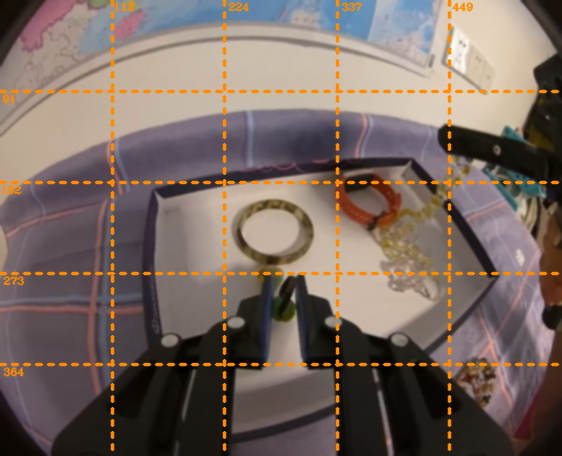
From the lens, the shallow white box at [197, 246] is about 16 centimetres away.
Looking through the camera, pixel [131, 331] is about 11 centimetres away.
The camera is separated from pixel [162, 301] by 12 centimetres.
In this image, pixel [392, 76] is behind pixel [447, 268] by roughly 6 centimetres.
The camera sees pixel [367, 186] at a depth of 22 centimetres.
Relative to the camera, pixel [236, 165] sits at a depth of 25 centimetres.
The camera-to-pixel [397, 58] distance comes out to 21 centimetres.
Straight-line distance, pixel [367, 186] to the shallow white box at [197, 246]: 18 centimetres.
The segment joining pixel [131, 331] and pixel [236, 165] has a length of 21 centimetres.
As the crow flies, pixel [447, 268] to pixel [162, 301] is 25 centimetres.
